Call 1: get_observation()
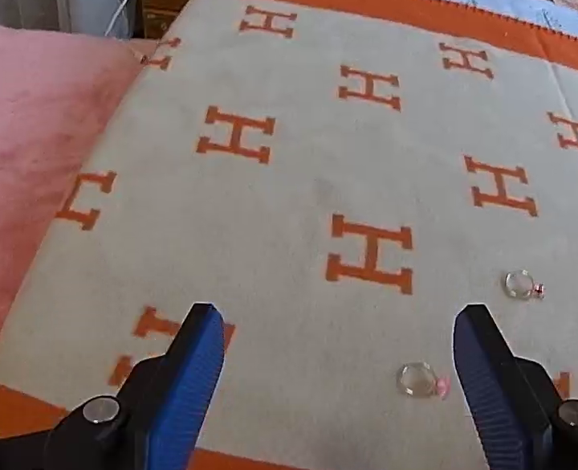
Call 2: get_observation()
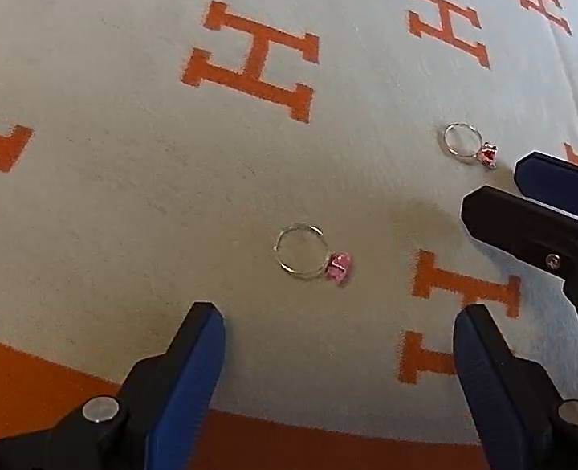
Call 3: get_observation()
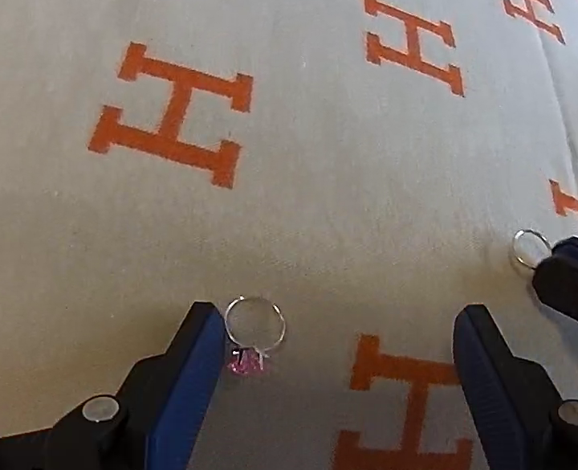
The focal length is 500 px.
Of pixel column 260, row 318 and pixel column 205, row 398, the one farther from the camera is pixel column 260, row 318.
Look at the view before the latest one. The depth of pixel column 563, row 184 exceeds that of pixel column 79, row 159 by 1.4 inches.
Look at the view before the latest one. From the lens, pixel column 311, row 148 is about 6.4 inches away.
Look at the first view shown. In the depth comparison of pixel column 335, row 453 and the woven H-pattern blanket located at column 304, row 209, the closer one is pixel column 335, row 453.
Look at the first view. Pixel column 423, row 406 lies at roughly 8.4 inches from the camera.
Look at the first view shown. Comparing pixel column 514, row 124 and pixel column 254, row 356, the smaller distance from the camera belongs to pixel column 254, row 356.
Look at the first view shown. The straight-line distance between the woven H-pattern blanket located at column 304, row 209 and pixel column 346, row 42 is 7.2 inches.
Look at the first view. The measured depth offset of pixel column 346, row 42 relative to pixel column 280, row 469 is 7.5 inches.
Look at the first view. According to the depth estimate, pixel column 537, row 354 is 9.0 inches from the camera.
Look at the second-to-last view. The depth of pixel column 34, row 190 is 5.0 inches.
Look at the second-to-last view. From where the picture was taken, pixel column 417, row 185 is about 6.7 inches away.
